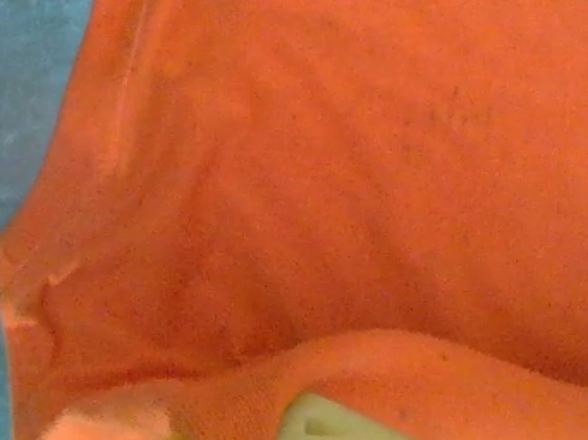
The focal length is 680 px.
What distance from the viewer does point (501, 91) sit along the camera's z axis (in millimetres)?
257

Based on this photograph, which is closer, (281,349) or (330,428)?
(330,428)

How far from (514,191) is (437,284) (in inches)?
1.81

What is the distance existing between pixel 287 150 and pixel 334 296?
0.06 metres

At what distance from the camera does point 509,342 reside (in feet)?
0.88

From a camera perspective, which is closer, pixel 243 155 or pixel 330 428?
pixel 330 428

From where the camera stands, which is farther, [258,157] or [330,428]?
[258,157]

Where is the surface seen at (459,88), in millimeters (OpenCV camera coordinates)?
(62, -50, 256)

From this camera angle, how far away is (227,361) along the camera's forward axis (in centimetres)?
26.1

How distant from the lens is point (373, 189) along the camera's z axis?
0.848 feet

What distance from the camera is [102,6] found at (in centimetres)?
24.4

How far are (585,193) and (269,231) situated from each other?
4.78 inches

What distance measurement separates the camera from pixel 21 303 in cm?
25.2

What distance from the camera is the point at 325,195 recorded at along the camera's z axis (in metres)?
0.26

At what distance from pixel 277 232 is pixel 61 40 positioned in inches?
4.29

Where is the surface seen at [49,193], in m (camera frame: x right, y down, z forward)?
(-0.093, -0.010, 0.251)

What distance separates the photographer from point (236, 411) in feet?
0.29

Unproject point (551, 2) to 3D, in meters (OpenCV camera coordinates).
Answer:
(0.096, -0.081, 0.254)

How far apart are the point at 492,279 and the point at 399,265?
36mm

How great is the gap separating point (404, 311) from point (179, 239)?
90mm

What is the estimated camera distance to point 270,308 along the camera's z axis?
0.26 m
